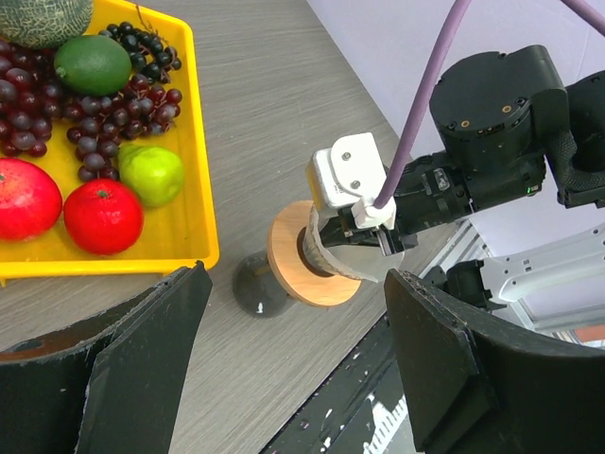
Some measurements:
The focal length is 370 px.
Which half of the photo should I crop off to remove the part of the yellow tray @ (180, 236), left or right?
left
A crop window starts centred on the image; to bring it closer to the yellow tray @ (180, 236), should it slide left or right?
left
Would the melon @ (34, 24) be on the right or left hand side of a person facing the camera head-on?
right
